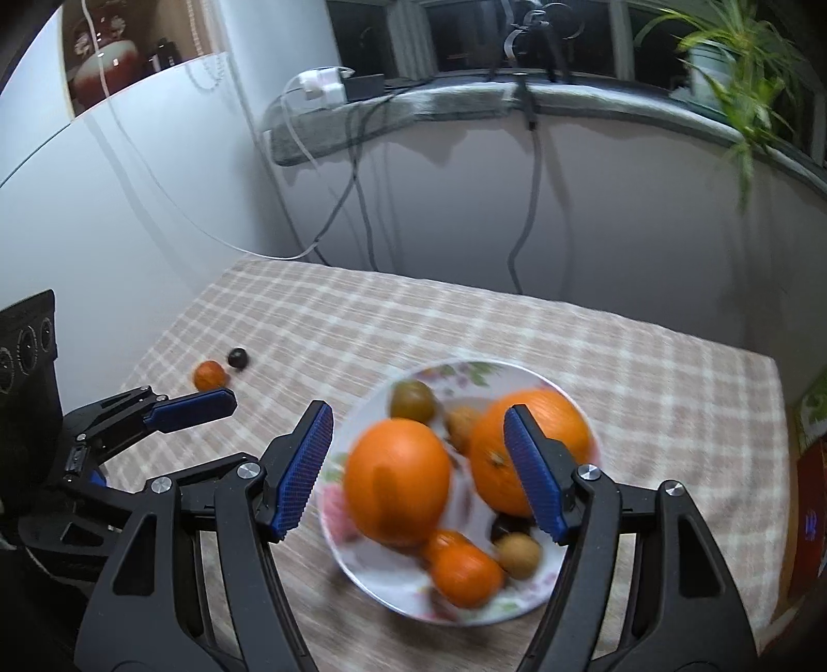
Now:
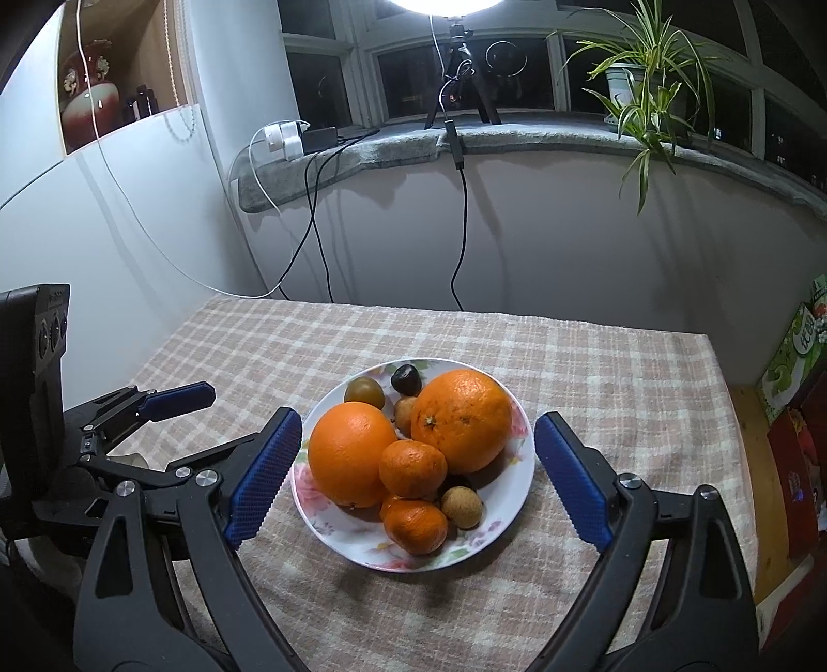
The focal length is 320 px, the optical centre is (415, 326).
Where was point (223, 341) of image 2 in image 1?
[248, 311]
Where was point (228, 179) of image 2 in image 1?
[259, 129]
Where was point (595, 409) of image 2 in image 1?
[665, 437]
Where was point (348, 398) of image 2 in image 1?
[394, 410]
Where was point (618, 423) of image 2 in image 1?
[686, 456]
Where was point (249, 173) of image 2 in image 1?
[283, 123]
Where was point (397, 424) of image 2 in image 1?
[451, 441]
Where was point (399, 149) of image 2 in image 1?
[458, 101]
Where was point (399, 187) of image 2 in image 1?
[457, 144]
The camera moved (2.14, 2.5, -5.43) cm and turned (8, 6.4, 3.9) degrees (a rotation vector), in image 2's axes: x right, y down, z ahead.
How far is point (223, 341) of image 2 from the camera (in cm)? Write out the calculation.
Same point in image 1: (248, 311)
Lens distortion: too large to triangulate
Depth by eye ≈ 40.9 cm
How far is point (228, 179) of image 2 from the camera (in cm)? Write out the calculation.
Same point in image 1: (259, 129)
Lens distortion: too large to triangulate
Depth by eye ≈ 52.5 cm
